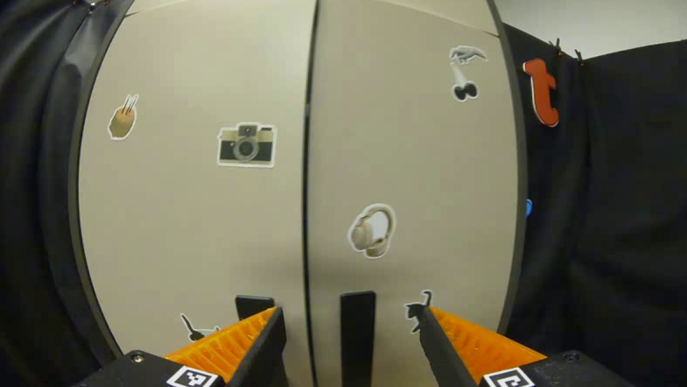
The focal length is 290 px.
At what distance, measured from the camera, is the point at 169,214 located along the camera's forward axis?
197 millimetres

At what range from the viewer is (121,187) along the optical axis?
18.8 cm

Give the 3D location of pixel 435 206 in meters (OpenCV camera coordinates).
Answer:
(0.088, 0.014, 0.257)

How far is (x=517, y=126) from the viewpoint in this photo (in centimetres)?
28.6

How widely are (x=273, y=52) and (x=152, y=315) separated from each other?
292 millimetres

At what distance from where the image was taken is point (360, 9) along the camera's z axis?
0.784 feet

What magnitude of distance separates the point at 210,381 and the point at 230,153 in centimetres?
18.1

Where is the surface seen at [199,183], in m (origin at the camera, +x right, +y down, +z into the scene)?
(-0.114, -0.008, 0.202)

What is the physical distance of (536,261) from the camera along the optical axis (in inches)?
27.33

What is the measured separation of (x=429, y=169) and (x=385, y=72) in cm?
11.5

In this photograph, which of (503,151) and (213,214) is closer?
(213,214)

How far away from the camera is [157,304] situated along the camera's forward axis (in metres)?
0.193

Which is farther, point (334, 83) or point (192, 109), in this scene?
point (334, 83)

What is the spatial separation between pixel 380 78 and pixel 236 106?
0.135 metres

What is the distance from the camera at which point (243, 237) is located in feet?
0.684

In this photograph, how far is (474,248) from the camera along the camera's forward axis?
0.270 metres

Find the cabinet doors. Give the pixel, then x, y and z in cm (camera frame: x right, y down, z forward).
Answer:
(409,158), at (6.0, -3.7, 25.0)

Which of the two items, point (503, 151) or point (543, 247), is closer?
point (503, 151)
